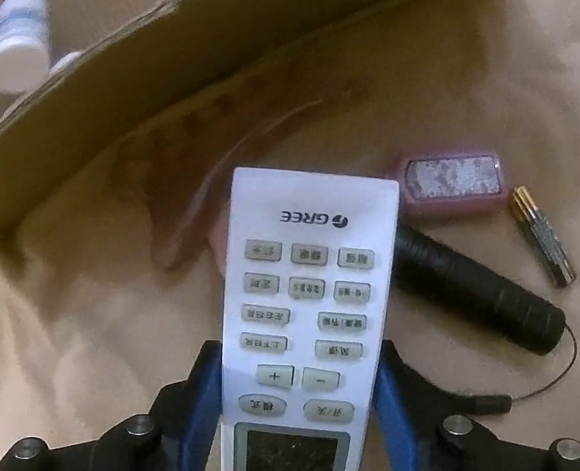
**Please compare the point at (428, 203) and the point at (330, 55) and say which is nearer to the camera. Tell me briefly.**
That's the point at (428, 203).

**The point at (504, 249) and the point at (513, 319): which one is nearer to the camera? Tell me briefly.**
The point at (513, 319) is nearer.

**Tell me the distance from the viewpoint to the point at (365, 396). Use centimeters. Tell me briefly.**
Its depth is about 10 cm.

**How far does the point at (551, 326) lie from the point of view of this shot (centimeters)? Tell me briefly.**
It's about 11 cm away.

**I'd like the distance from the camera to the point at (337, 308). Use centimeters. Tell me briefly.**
10 cm, roughly.

